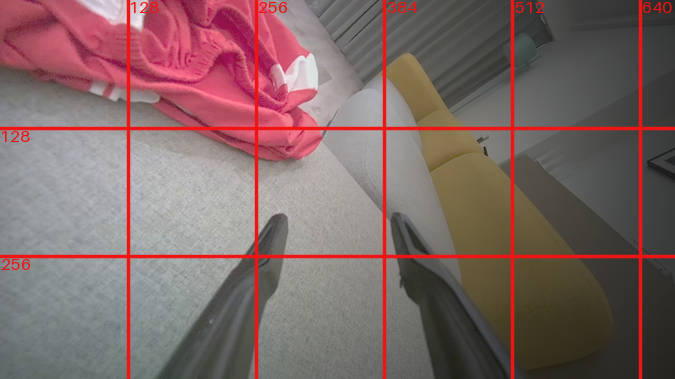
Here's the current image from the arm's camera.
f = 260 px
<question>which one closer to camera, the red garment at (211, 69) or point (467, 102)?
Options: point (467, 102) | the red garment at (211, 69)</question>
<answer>the red garment at (211, 69)</answer>
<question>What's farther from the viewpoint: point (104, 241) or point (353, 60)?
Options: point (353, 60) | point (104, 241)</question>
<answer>point (353, 60)</answer>
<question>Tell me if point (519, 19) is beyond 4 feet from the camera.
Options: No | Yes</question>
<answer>Yes</answer>
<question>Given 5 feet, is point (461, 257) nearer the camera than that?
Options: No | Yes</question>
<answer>Yes</answer>
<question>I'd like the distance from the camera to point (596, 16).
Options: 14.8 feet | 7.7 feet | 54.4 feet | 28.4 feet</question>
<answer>7.7 feet</answer>
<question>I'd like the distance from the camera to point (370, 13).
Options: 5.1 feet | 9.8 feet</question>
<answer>9.8 feet</answer>
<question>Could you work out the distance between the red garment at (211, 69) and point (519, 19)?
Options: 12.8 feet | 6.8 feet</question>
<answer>12.8 feet</answer>
